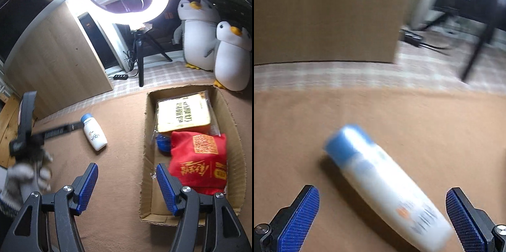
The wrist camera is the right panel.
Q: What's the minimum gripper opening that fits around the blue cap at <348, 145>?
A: I'd say 2.8 cm.
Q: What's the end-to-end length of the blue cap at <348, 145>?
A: Roughly 3.9 cm at its longest.
